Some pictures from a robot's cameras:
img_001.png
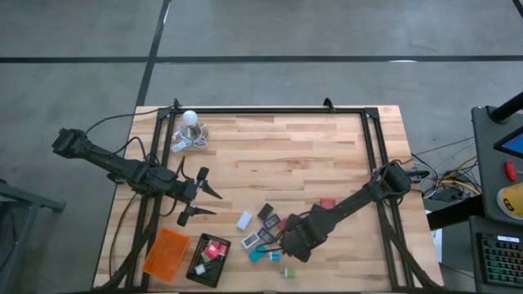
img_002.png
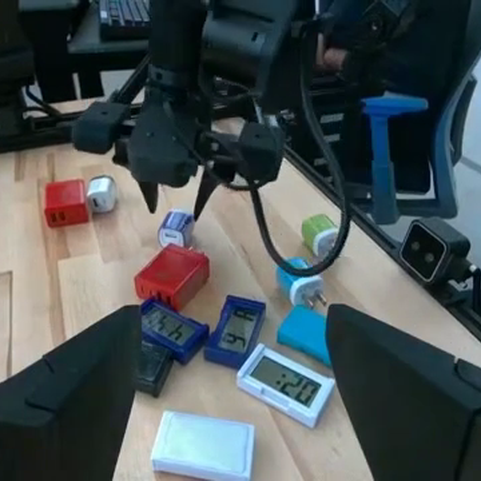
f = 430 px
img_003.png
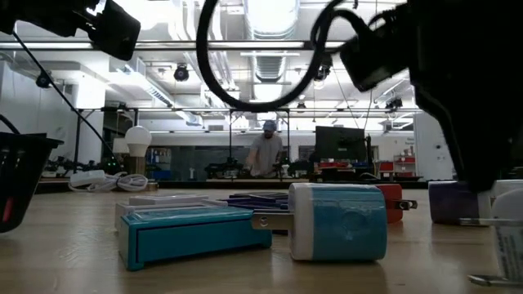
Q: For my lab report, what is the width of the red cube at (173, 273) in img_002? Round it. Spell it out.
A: six centimetres
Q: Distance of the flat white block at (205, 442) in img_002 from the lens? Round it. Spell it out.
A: twenty-seven centimetres
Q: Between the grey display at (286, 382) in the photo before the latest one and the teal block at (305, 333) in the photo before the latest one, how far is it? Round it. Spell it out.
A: five centimetres
